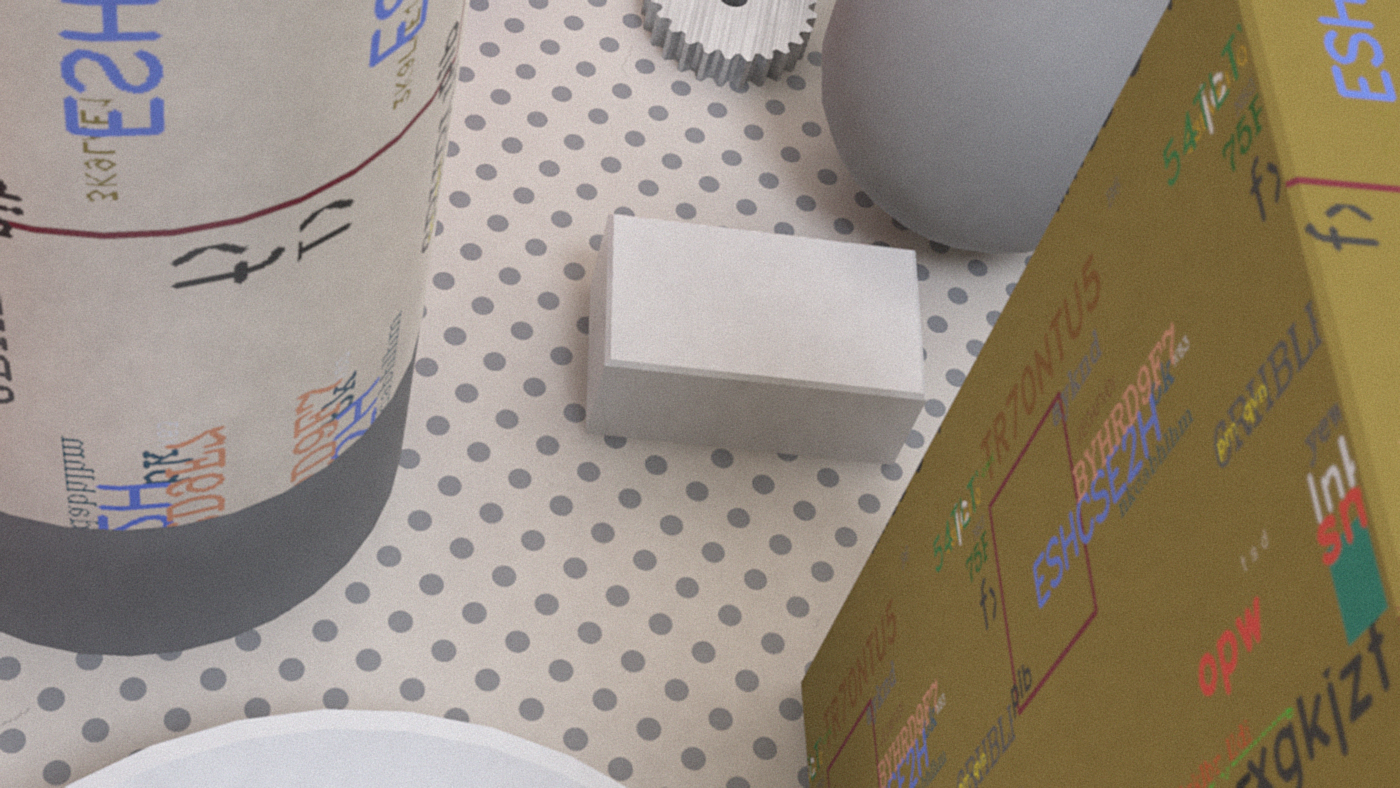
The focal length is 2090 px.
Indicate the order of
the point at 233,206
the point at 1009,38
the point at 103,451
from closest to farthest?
1. the point at 233,206
2. the point at 103,451
3. the point at 1009,38

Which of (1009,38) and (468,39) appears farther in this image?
(468,39)

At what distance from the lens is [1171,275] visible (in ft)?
0.681

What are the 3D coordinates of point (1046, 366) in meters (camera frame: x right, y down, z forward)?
(0.040, -0.003, 0.241)

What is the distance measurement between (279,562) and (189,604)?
0.048ft

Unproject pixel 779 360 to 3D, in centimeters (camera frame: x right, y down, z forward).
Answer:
(1.3, -0.6, 35.1)

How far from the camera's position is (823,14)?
0.431 metres

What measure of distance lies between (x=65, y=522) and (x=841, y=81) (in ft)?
0.517

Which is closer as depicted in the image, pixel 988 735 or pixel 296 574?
pixel 988 735

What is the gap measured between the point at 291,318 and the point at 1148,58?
0.366 ft

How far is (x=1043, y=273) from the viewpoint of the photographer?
0.244m

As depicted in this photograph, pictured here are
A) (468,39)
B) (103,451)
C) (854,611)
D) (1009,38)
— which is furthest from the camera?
(468,39)

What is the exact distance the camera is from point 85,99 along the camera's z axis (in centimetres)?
21.7

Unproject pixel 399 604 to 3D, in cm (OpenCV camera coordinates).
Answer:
(-4.9, 3.4, 33.8)

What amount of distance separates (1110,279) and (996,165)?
13.8cm

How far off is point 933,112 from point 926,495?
97 mm

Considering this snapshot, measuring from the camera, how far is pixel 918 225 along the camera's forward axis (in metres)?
0.379

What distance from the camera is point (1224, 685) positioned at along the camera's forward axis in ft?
0.623

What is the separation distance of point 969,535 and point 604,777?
0.070 metres

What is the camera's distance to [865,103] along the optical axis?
36.6 centimetres

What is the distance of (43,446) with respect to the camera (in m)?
0.273

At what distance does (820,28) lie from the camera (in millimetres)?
428

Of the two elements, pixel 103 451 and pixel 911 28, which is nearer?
pixel 103 451
